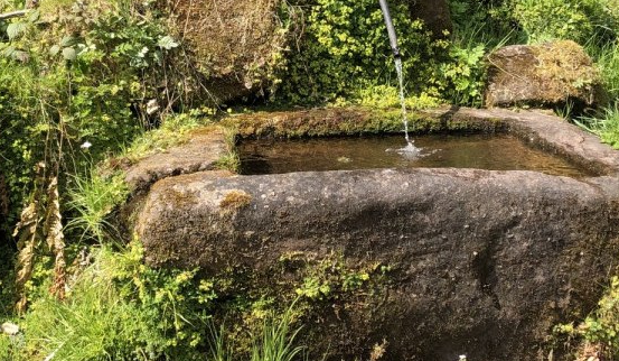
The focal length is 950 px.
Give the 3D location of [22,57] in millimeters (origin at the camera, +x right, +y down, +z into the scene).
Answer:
(-1500, -643, 4958)

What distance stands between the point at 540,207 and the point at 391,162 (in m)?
0.91

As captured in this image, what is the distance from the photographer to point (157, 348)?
13.5 feet

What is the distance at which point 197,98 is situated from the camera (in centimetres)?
523

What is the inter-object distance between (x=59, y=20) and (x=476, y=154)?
2.35 meters

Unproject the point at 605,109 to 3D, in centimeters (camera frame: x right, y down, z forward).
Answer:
(181, -44, 578)

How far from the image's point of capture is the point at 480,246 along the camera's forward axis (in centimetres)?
422

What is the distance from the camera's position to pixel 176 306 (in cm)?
405

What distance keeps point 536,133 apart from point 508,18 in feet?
5.66

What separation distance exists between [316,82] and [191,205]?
185 centimetres

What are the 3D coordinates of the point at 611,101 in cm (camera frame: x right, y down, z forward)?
(189, -50, 590)

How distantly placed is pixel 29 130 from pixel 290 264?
5.51 ft

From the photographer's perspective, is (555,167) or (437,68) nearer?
(555,167)

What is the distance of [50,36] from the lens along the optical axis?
200 inches

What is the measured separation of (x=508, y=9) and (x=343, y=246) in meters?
3.15

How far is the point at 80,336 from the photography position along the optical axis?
4.18m

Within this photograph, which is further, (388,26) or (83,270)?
(388,26)

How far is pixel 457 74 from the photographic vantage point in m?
5.70

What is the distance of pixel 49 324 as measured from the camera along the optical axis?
440 cm

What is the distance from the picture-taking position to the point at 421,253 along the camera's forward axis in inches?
165

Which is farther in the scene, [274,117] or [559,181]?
[274,117]
